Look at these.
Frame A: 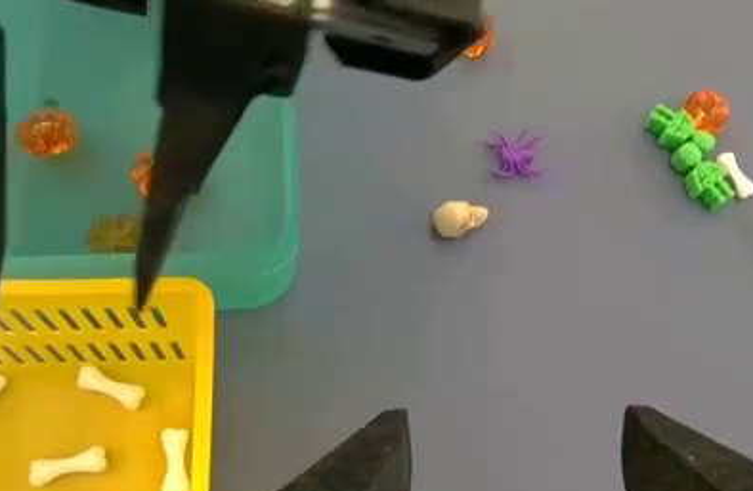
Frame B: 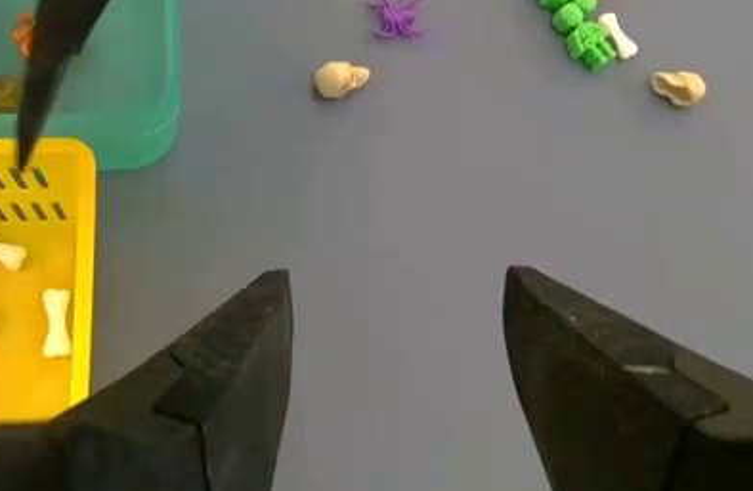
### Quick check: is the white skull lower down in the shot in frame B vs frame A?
No.

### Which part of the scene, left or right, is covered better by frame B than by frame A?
Right.

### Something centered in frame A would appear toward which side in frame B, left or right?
Left.

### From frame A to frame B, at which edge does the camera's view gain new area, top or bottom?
Bottom.

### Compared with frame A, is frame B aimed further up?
No.

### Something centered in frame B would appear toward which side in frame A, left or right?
Right.

